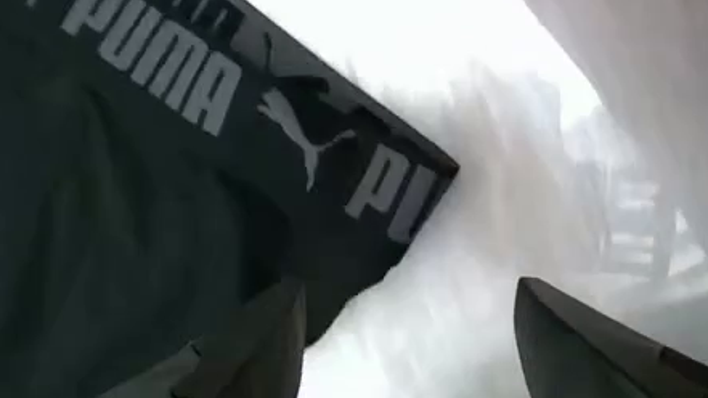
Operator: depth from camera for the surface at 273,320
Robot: Approximately 81 mm.
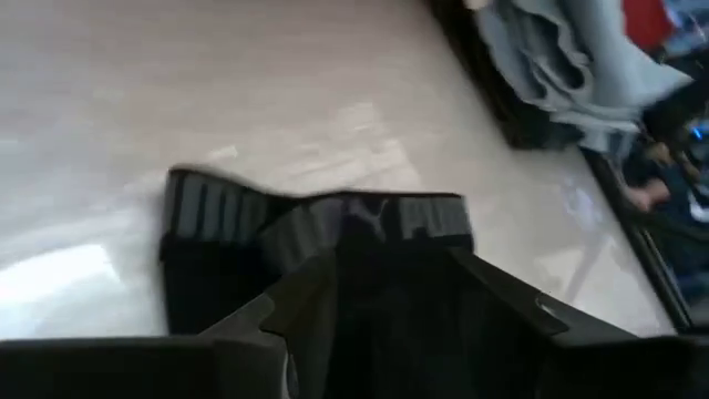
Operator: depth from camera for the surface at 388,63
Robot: Approximately 314 mm.
